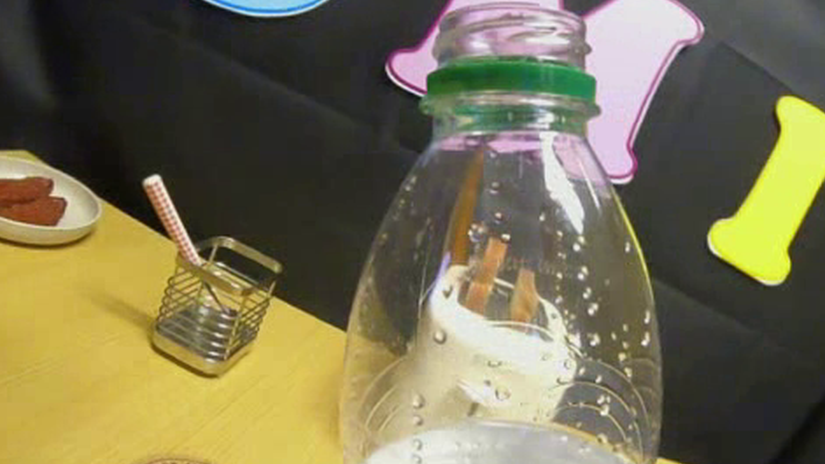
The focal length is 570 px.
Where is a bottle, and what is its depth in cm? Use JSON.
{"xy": [503, 340], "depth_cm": 8.9}
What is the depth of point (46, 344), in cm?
33.1
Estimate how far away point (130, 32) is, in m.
0.665
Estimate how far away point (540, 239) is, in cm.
9.3
